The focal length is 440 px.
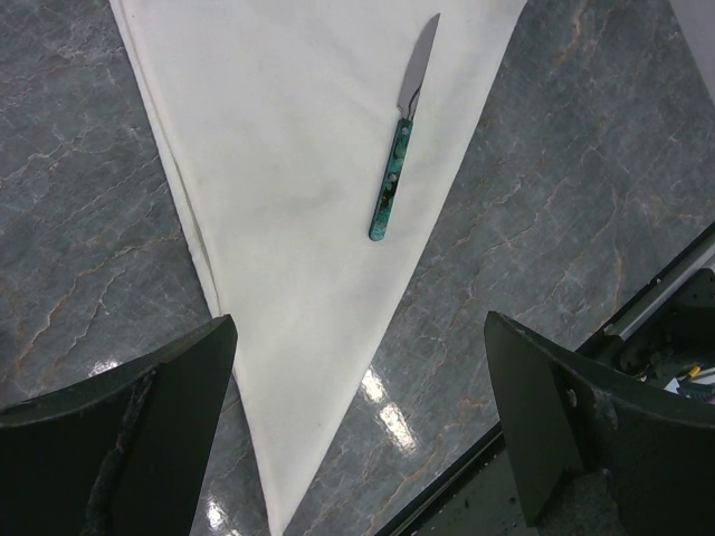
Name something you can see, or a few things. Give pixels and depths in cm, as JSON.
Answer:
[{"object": "napkin", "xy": [302, 190], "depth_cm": 35.8}]

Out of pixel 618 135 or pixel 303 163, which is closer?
pixel 303 163

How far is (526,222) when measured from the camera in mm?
445

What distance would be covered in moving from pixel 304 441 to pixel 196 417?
0.250 m

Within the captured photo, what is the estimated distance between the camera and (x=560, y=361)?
97 mm

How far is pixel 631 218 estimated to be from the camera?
50.5cm

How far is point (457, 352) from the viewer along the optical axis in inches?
15.88

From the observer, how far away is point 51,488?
2.48 inches

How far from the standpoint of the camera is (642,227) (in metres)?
0.510

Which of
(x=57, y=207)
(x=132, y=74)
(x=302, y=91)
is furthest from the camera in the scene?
(x=302, y=91)

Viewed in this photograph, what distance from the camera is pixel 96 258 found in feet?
0.989

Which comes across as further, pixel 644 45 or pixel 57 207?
pixel 644 45

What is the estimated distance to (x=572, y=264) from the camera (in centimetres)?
46.4

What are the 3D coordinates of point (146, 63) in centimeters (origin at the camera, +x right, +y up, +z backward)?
(-16.0, 15.3, -32.0)

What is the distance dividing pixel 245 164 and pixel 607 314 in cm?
40.7

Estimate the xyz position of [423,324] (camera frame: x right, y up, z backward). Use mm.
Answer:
(54, -49, -392)

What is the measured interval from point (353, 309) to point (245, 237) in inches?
4.14

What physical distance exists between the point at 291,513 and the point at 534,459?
11.29 inches
